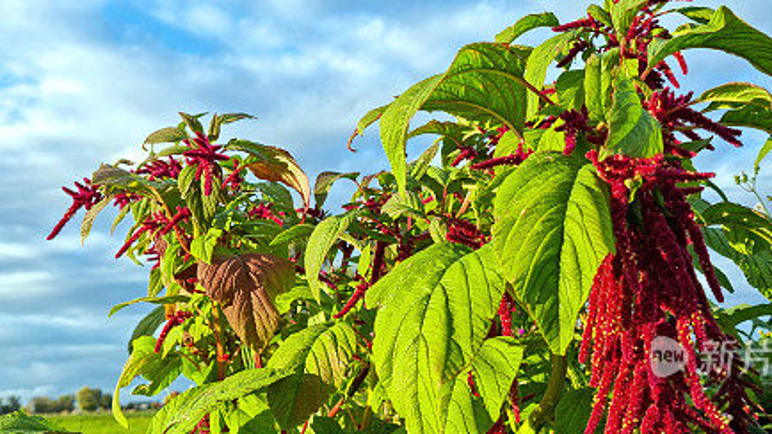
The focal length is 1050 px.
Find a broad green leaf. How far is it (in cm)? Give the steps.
Position in the image: (552, 239)
Endpoints: (550, 153), (554, 349)
Size in pixels = sqrt((554 - 550)^2 + (349 - 153)^2) = 196 px
True size ≈ 13.2 cm
Distance from the camera = focal length * true size / size in pixels = 1050 * 13.2 / 196 = 70.7 cm
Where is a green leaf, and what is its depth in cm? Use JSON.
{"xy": [433, 333], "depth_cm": 75.8}
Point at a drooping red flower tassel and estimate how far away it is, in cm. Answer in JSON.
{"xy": [655, 372], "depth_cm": 73.1}
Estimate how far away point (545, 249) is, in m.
0.703
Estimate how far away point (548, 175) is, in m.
0.731
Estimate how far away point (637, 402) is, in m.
0.738
